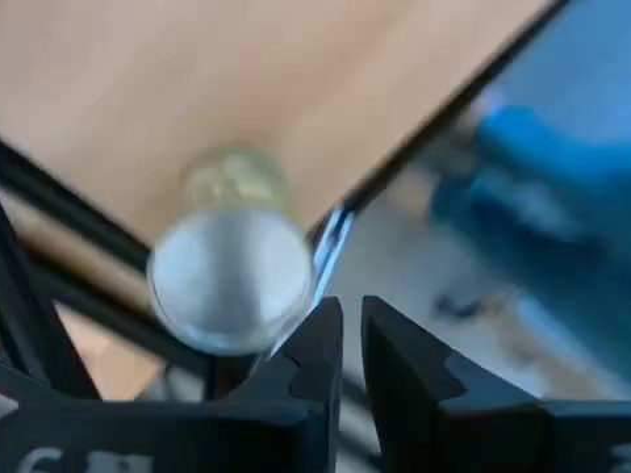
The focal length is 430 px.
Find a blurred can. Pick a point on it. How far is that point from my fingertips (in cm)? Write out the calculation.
Where the fingertips would meet: at (345, 314), depth ≈ 11.0 cm
Blurred can: at (232, 267), depth ≈ 17.3 cm
Forward = object depth - fingertip depth = 17.3 - 11.0 = 6.3 cm
Right of the fingertips ≈ -4.0 cm
Down from the fingertips ≈ -0.8 cm
Straight-line distance = √(forward² + right² + down²) = √(6.3² + (-4.0)² + (-0.8)²) = 7.5 cm
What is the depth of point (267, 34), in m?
0.225
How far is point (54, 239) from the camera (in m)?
0.281
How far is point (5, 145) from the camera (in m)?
0.233
